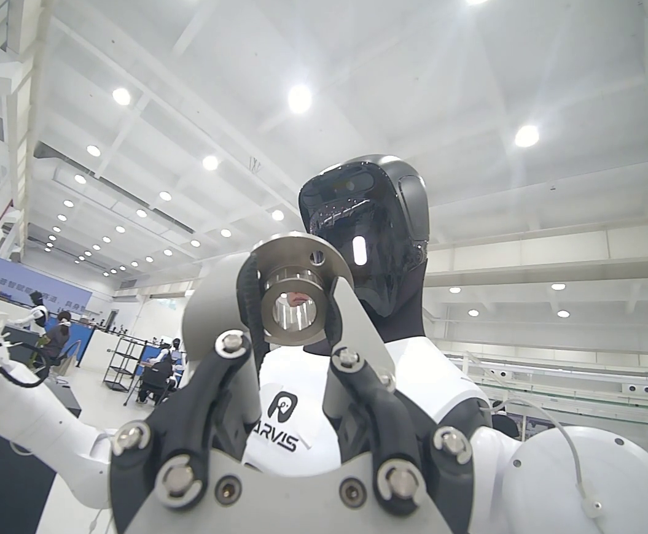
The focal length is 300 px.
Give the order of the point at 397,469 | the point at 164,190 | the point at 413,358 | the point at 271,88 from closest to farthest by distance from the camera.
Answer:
the point at 397,469, the point at 413,358, the point at 271,88, the point at 164,190

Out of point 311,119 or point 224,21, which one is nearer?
point 224,21

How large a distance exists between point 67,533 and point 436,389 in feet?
7.799

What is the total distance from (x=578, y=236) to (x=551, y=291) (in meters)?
1.232

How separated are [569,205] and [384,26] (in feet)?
12.451

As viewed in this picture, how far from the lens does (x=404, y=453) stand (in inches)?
2.59

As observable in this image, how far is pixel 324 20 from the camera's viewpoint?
3.543 m

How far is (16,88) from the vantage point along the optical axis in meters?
3.726

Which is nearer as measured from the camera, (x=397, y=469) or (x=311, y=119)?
(x=397, y=469)

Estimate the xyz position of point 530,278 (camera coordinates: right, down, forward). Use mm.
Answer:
(3718, 209, 5594)

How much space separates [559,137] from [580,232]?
75.96 inches

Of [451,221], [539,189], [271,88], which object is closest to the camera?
[271,88]

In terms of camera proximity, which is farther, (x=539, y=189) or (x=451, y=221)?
(x=451, y=221)

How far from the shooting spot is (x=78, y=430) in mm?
437

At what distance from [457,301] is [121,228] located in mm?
8248

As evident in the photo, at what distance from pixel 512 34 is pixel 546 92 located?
859 millimetres

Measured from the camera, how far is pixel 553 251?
525.5 centimetres

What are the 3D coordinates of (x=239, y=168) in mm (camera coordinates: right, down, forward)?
(-1534, -1805, 5325)

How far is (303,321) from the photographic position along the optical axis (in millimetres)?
139

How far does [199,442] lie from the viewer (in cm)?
6.1

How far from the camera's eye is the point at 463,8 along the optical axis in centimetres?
323.2

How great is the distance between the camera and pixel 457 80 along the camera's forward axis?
385.9cm

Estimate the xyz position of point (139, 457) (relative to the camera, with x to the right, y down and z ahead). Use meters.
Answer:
(-0.042, 0.044, 0.059)
